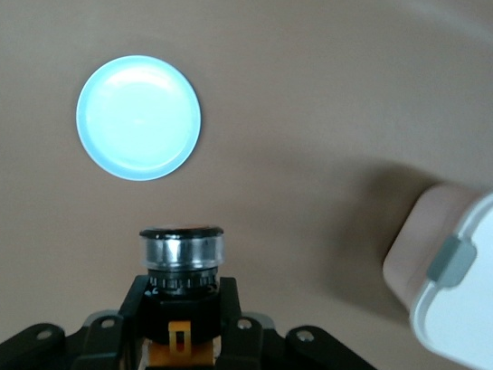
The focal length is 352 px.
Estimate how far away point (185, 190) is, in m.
0.566
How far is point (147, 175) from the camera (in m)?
0.546
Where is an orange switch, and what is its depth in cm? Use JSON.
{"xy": [180, 353], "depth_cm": 13.0}
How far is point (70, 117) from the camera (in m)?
0.541
